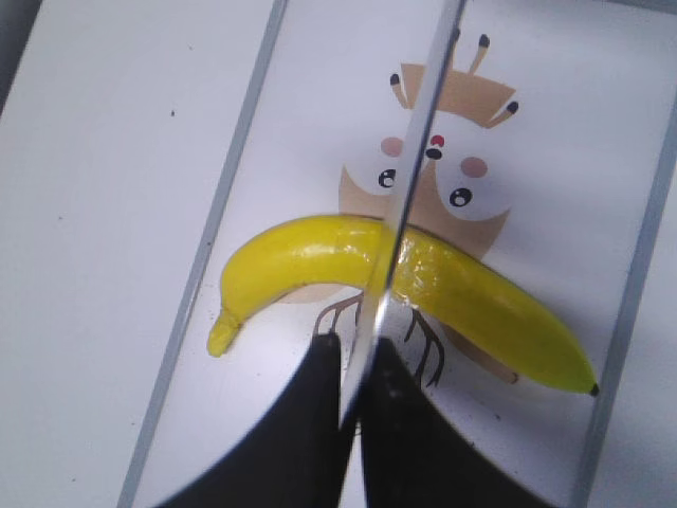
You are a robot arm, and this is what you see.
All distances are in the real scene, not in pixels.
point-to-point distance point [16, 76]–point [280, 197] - 18.6 cm
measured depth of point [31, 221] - 31.2 cm
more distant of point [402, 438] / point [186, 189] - point [186, 189]
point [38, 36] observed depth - 32.0 cm
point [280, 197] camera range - 28.4 cm
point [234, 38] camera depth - 30.1 cm
